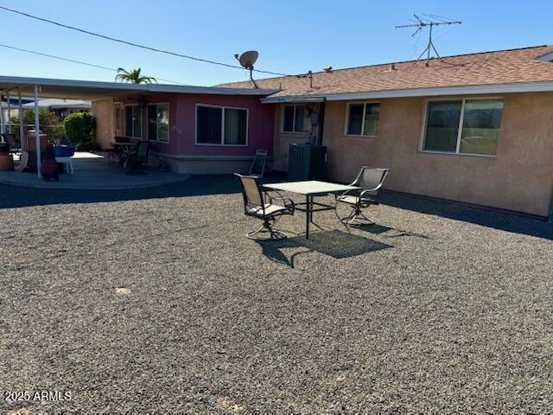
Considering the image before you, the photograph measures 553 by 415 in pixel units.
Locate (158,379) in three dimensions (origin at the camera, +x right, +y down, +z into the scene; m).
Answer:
(-0.76, 1.11, 2.65)

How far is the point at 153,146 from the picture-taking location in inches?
574

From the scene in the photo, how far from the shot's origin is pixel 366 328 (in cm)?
348

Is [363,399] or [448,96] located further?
[448,96]

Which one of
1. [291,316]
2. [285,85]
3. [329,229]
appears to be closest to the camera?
[291,316]

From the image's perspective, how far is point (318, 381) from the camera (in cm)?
271

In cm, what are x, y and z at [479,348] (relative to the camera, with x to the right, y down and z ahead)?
(157, 110, 319)

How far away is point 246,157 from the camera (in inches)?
569

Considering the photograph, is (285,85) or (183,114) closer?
(183,114)

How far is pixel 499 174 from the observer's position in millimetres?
8844

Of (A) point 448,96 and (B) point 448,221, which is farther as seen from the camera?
(A) point 448,96

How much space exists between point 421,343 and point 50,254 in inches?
172

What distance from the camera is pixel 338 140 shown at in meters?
12.5

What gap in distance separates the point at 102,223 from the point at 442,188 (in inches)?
301

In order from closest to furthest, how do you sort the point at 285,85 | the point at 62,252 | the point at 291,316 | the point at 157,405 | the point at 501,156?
1. the point at 157,405
2. the point at 291,316
3. the point at 62,252
4. the point at 501,156
5. the point at 285,85

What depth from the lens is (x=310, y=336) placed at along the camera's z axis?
3297 millimetres

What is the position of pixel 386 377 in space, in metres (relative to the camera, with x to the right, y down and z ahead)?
(0.74, 1.15, 2.78)

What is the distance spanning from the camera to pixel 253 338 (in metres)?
3.24

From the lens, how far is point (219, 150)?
14.0m

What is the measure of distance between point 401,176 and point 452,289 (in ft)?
22.2

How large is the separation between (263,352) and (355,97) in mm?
9185

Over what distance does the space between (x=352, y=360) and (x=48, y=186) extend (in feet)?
31.0

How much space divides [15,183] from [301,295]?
9177 millimetres
